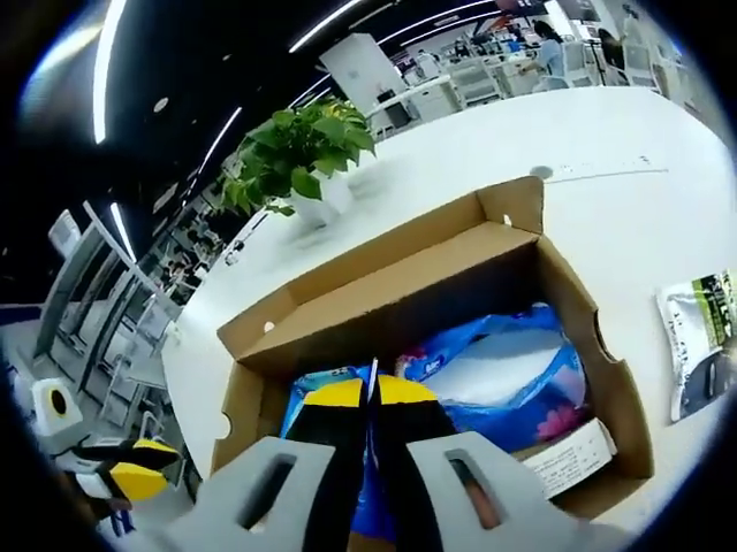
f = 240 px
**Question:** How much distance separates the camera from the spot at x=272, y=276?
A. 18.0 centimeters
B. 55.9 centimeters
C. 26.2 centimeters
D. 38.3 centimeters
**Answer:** B

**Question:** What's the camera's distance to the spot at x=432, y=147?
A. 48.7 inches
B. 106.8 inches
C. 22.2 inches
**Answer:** C

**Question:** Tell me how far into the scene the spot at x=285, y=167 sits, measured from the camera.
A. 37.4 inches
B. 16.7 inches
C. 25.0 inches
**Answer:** B

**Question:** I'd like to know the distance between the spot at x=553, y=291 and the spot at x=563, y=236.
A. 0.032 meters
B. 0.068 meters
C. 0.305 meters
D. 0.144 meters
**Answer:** D

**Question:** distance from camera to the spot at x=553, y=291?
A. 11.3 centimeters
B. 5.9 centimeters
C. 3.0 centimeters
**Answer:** A

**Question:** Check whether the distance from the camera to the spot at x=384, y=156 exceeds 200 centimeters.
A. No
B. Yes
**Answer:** A

